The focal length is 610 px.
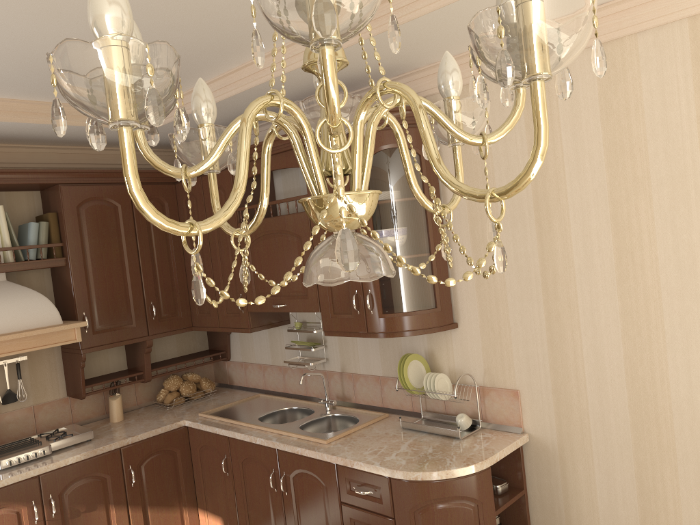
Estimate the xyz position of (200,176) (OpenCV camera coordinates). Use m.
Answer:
(-0.90, -0.52, 3.66)

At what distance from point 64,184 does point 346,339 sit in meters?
1.78

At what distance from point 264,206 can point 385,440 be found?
220cm

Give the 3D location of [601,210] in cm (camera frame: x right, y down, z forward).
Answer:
(96, -20, 232)

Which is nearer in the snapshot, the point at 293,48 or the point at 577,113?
the point at 577,113

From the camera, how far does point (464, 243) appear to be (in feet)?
9.05

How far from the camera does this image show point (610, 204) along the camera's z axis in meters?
2.29

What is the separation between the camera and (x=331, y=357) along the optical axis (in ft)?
11.3

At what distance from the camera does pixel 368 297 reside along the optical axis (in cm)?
277

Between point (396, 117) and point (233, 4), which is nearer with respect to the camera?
point (233, 4)

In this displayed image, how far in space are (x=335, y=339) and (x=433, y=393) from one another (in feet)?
2.79

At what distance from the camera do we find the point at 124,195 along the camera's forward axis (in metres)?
3.59

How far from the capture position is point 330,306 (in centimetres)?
297

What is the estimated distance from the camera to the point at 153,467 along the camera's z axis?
3316 millimetres

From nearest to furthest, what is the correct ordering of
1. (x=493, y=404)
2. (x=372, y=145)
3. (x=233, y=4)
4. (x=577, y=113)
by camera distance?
(x=372, y=145) → (x=233, y=4) → (x=577, y=113) → (x=493, y=404)

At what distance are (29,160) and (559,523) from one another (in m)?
3.35

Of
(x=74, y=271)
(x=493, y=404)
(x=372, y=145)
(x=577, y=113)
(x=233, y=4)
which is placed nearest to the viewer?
(x=372, y=145)

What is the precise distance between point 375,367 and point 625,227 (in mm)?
1480

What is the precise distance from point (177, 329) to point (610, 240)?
2.60 meters

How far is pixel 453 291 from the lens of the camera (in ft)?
9.27

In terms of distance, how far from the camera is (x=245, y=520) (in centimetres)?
316

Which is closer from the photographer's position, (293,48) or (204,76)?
(293,48)

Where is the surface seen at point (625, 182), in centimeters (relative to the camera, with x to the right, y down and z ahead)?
(102, -30, 225)
